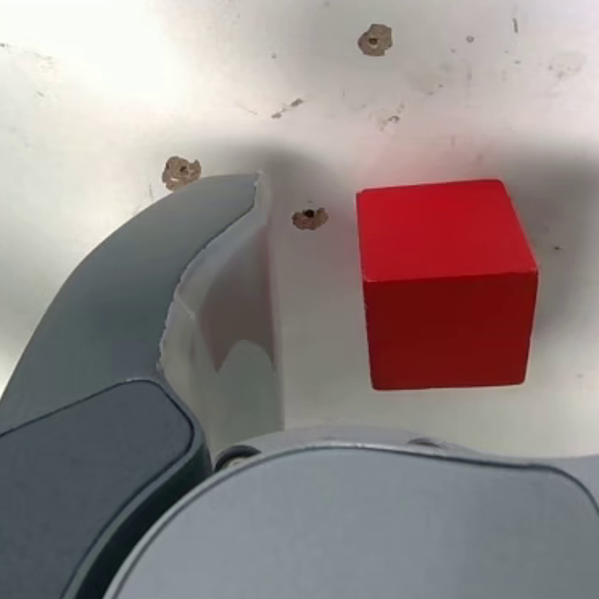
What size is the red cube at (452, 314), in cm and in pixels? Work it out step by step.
Physical size ~ 5.3 cm
Edge pixels: (442, 184), (458, 385)
Size in the image = sqrt((458 - 442)**2 + (385 - 184)**2) = 202 px
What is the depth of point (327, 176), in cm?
17.6
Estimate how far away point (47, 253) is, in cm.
20.1
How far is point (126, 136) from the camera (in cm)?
17.3
